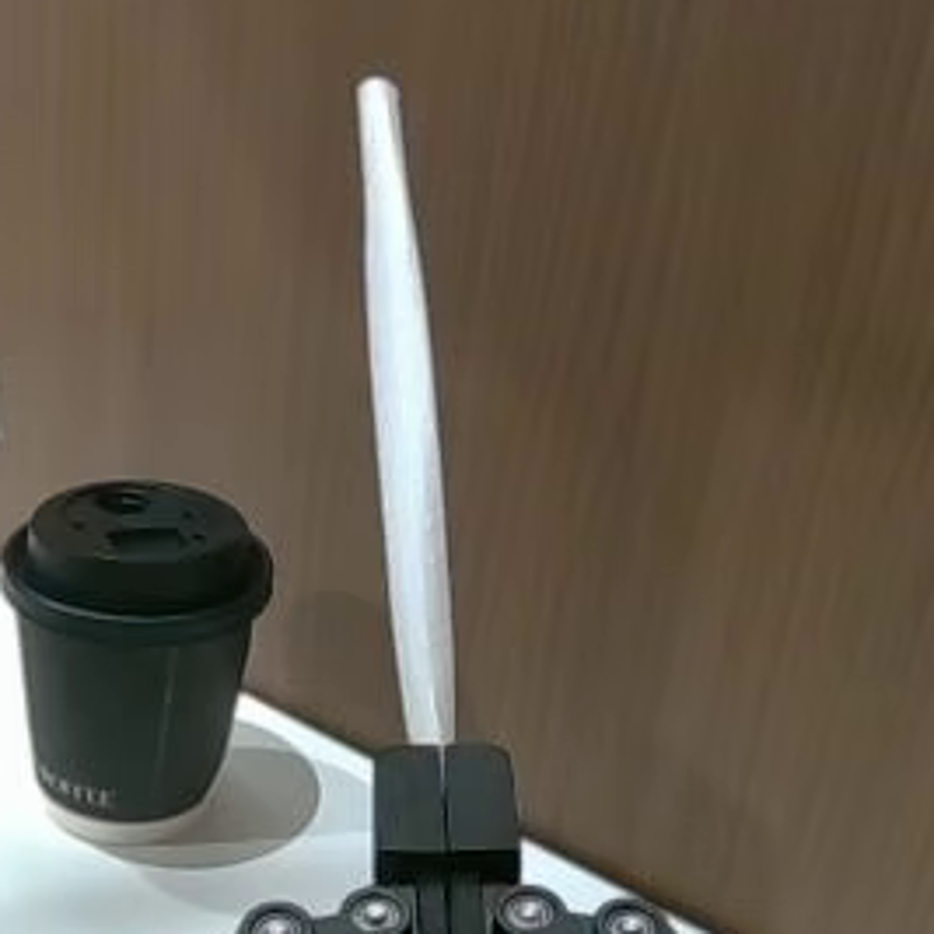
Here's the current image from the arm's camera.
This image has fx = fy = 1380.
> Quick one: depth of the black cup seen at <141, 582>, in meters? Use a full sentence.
The camera is separated from the black cup seen at <141, 582> by 0.424 m.
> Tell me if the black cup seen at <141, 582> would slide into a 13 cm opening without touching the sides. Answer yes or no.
yes
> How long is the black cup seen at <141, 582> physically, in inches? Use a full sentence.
Judging from the image, the black cup seen at <141, 582> is about 4.7 in long.
